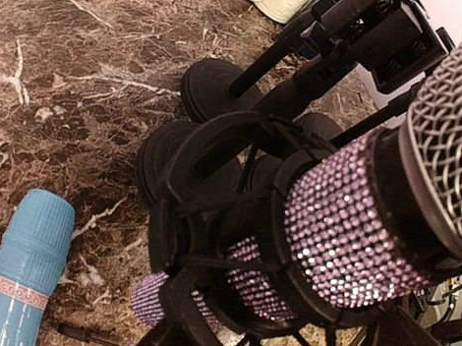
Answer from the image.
In this image, the teal microphone at [36, 237] sits on the gripper's left.
The approach depth from the fingertips to the teal microphone at [36, 237] is about 0.060 metres.
